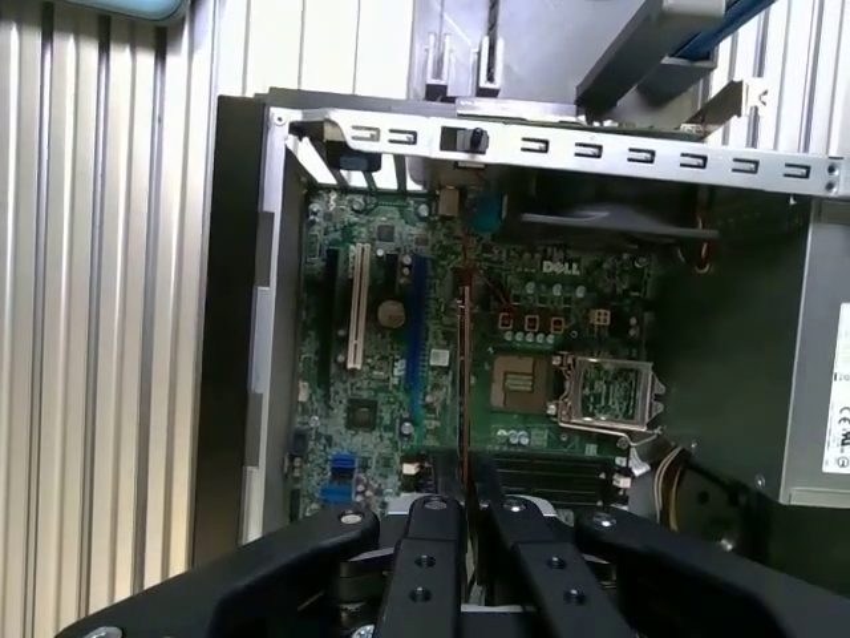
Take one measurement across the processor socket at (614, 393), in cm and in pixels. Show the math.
True span: about 6.0 cm
Endpoints: (566, 389), (658, 398)
Span in the image = sqrt((658 - 566)^2 + (398 - 389)^2) = 92 px
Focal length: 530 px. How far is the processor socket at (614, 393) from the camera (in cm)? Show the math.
Distance from the camera = focal length * true span / span in the image = 530 * 6.0 / 92 = 34.6 cm
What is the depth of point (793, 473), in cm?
23.8
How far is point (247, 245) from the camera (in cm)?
21.3
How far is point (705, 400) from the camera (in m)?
0.304
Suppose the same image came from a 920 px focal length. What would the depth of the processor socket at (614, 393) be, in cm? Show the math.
Distance from the camera = focal length * true span / span in the image = 920 * 6.0 / 92 = 60.0 cm
